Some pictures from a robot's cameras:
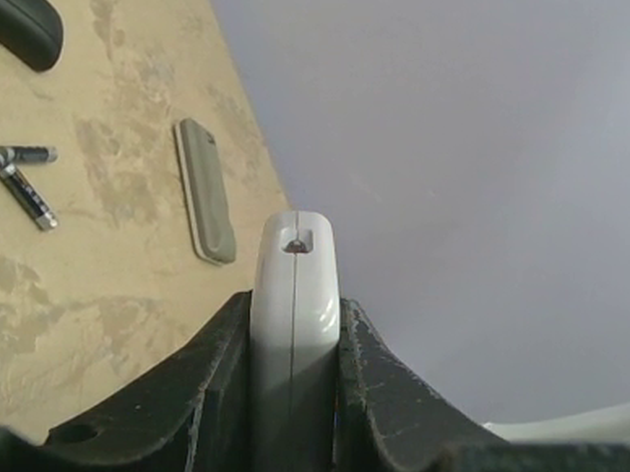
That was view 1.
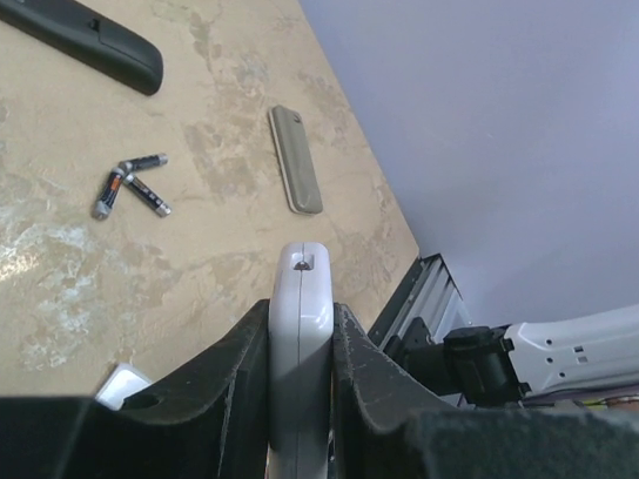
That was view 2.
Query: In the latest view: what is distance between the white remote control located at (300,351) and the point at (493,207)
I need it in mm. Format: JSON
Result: {"value_mm": 692}
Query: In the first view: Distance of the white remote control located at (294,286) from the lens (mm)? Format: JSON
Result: {"value_mm": 121}
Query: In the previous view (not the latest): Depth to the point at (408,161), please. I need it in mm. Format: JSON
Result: {"value_mm": 795}
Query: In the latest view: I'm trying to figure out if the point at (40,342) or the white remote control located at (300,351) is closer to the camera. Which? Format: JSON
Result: {"value": "white remote control located at (300,351)"}
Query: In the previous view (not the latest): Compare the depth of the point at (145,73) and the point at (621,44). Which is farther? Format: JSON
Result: {"value": "point at (621,44)"}
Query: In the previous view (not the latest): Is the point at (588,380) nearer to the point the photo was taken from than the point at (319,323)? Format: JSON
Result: {"value": false}
